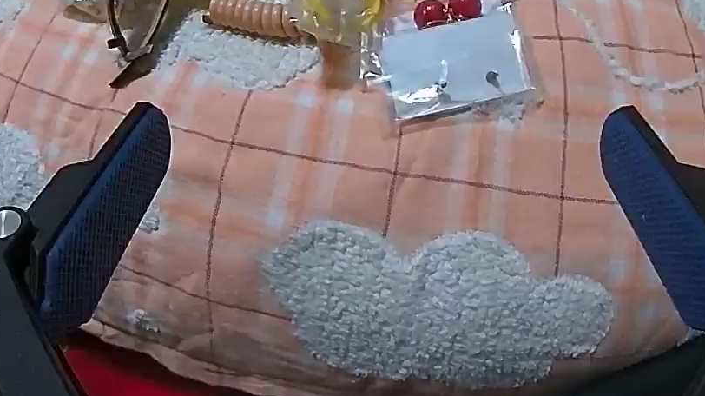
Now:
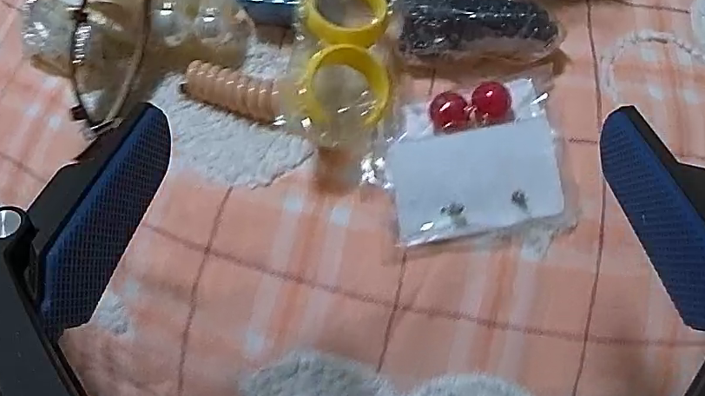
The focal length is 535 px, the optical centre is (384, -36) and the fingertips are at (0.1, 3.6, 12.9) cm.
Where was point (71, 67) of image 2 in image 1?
[108, 7]
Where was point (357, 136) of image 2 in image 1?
[356, 36]
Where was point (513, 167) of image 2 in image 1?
[486, 53]
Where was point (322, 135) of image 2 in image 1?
[328, 30]
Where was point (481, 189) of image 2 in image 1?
[460, 71]
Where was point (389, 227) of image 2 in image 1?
[386, 110]
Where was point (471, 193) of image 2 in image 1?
[452, 73]
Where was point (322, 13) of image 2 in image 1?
out of view
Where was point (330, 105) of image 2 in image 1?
[333, 9]
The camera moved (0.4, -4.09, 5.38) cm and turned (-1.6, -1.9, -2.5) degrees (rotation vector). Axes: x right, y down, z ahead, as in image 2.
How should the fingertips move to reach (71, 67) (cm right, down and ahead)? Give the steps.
In image 1: (108, 7)
Lens distortion: too large to triangulate
Depth ≈ 22.4 cm
Right of the camera ≈ -15.2 cm
Down from the camera ≈ 5.0 cm
From the fingertips = (right, down, depth) − fingertips = (-15.2, 5.0, 22.4) − (0.1, 3.6, 12.9) = (-15.3, 1.4, 9.5) cm
Between the fingers? no
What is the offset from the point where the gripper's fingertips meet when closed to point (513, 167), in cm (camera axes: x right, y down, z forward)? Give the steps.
In image 1: (486, 53)
Lens distortion: too large to triangulate
Depth ≈ 18.9 cm
Right of the camera ≈ 4.9 cm
Down from the camera ≈ 7.7 cm
From the fingertips = (right, down, depth) − fingertips = (4.9, 7.7, 18.9) − (0.1, 3.6, 12.9) = (4.8, 4.1, 6.0) cm
Between the fingers? no
